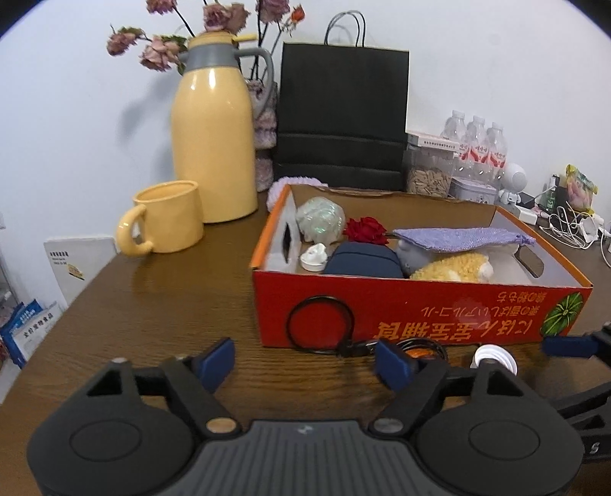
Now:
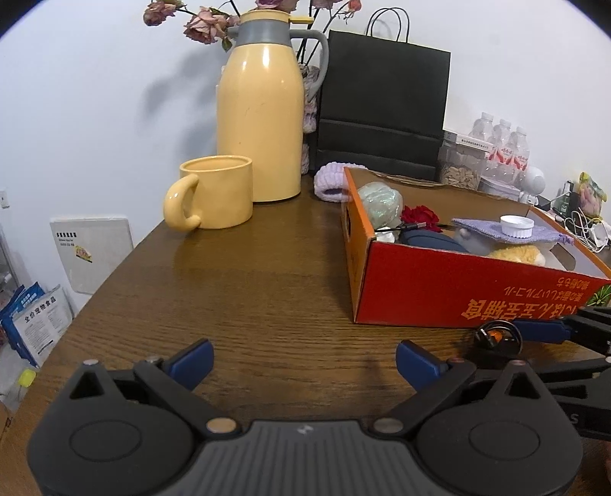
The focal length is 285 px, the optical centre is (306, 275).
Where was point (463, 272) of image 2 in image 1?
[361, 295]
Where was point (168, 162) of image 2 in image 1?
[144, 182]
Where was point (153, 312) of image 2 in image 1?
[102, 332]
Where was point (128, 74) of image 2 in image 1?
[104, 99]
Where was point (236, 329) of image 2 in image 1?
[161, 348]
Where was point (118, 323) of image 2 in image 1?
[76, 342]
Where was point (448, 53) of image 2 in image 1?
[406, 53]
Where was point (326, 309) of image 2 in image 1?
[242, 330]
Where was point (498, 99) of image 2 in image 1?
[470, 95]
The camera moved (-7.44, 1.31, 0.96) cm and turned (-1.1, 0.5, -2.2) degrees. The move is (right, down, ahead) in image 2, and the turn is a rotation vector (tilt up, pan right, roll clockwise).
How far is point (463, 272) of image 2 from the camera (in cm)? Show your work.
In image 1: (361, 295)
Lens distortion: too large to triangulate
Depth by eye ≈ 17.4 cm
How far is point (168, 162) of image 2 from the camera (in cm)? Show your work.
In image 1: (144, 182)
Lens distortion: too large to triangulate
Depth by eye ≈ 64.3 cm
